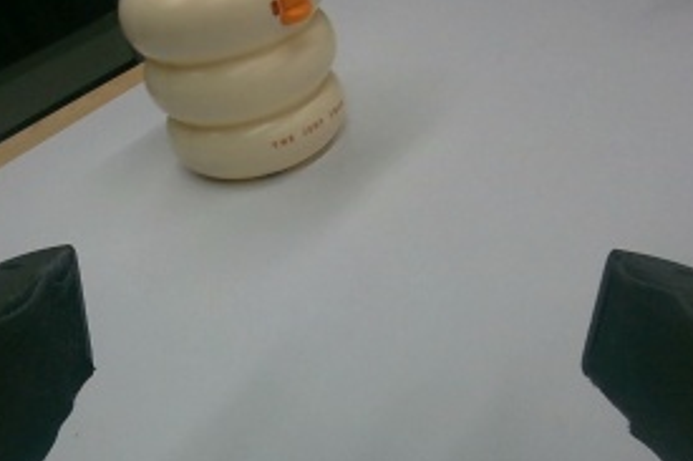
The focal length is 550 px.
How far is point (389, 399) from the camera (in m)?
0.181
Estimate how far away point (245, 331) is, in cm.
21.8
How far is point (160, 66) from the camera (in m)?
0.264
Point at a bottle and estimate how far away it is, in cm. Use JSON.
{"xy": [235, 49], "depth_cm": 24.5}
